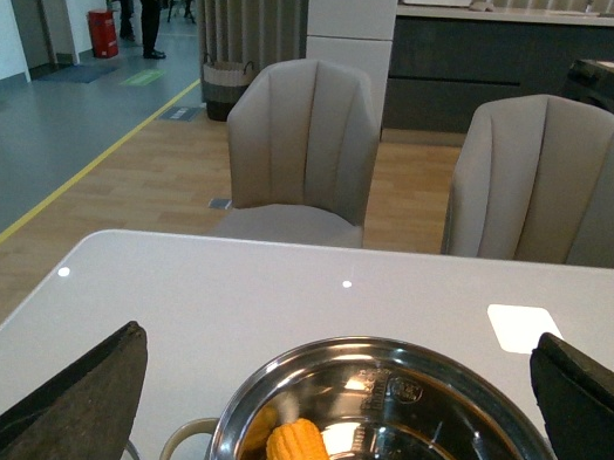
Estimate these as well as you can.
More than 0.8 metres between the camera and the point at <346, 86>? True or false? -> True
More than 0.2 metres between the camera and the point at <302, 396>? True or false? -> True
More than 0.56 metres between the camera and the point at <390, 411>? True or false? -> False
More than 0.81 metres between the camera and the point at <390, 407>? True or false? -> False
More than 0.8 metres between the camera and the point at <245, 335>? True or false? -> False
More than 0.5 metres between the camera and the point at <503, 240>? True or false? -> True
